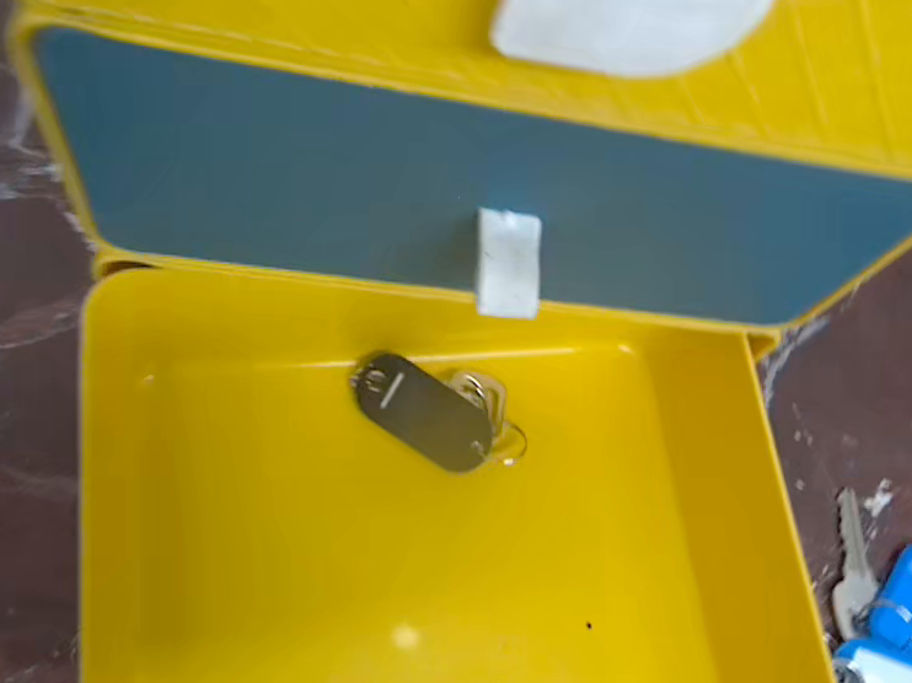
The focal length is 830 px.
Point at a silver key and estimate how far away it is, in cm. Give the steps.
Position in the image: (852, 592)
Endpoints: (851, 638), (860, 508)
Span in the image = sqrt((860 - 851)^2 + (638 - 508)^2) = 130 px
Actual span ≈ 4.5 cm
Depth = focal length * actual span / span in the image = 830 * 4.5 / 130 = 28.7 cm
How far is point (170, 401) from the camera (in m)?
0.261
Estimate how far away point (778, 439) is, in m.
0.319
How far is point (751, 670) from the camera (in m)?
0.252
